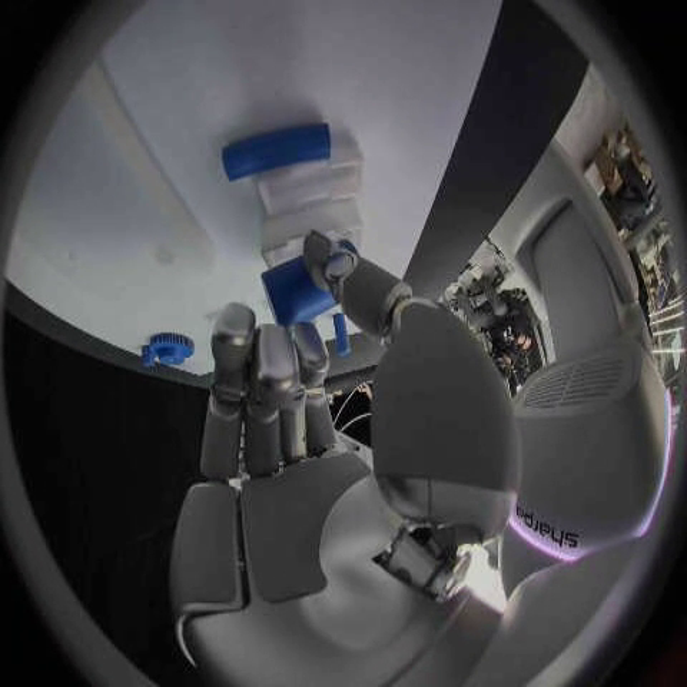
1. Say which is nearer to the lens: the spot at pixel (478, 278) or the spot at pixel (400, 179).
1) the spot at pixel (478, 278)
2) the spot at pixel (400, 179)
2) the spot at pixel (400, 179)
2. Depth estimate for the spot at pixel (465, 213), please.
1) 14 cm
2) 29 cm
1) 14 cm
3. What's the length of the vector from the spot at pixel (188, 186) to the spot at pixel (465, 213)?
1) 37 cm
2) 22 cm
2) 22 cm
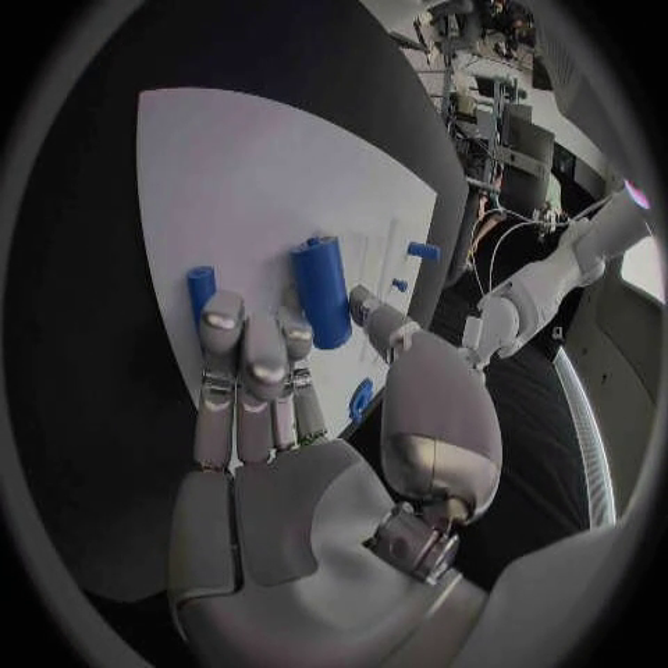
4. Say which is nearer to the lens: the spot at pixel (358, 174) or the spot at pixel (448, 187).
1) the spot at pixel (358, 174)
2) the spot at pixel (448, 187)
1) the spot at pixel (358, 174)
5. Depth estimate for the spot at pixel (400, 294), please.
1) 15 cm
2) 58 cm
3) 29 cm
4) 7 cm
3) 29 cm
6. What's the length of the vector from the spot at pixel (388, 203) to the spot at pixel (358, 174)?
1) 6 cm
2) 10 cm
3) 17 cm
1) 6 cm
